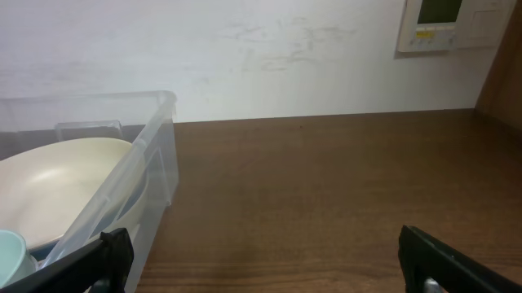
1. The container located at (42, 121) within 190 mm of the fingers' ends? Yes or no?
no
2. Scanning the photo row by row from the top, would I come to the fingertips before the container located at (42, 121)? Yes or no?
no
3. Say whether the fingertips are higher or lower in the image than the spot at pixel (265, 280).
higher
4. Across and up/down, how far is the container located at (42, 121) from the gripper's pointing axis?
320 mm left, 57 mm down
